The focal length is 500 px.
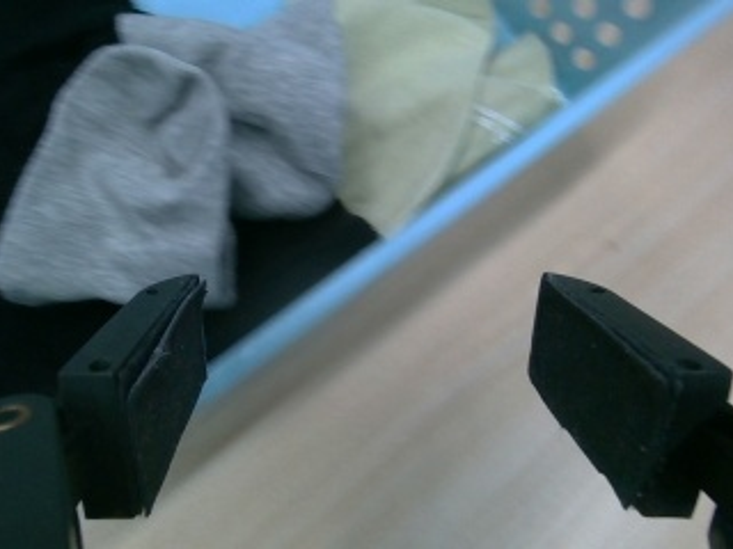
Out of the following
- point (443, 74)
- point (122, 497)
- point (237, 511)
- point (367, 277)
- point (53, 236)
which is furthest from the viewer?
point (443, 74)

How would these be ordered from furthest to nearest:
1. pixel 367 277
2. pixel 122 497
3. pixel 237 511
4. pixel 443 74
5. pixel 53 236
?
pixel 443 74
pixel 237 511
pixel 53 236
pixel 367 277
pixel 122 497

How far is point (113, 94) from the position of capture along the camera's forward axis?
0.553ft

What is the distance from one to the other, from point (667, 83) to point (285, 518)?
26.5 centimetres

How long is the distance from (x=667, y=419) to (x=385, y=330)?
14.3 centimetres

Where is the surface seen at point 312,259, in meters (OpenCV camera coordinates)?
(-0.020, -0.005, 0.179)

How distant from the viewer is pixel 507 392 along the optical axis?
0.698ft

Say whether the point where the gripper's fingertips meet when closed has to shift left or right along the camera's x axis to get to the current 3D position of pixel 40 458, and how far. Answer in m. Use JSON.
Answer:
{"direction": "left", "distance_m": 0.036}

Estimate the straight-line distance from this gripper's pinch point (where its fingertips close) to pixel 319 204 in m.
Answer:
0.078

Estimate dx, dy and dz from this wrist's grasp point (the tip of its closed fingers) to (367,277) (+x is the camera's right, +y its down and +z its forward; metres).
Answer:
(0.001, -0.007, 0.011)

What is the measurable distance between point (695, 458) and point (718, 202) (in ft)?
0.724

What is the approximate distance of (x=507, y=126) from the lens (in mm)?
198

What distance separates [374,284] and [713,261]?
15.8 cm

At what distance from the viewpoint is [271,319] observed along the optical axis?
6.80 inches

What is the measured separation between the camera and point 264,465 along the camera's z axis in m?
0.190

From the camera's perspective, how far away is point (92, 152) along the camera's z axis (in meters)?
0.172

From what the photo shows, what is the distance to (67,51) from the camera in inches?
7.24

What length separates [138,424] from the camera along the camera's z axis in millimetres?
66

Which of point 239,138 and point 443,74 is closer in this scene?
point 239,138

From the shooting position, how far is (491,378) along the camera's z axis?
21.2cm

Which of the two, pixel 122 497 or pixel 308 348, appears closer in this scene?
pixel 122 497

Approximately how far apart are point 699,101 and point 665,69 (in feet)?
0.074

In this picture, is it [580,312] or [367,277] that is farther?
[367,277]

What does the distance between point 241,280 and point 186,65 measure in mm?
78

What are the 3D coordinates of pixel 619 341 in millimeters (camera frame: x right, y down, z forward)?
(37, 10, 77)

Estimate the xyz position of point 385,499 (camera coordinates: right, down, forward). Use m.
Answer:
(0.007, 0.089, 0.196)

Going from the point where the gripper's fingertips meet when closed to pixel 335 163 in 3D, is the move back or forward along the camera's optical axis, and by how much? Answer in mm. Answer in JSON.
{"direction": "forward", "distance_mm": 60}
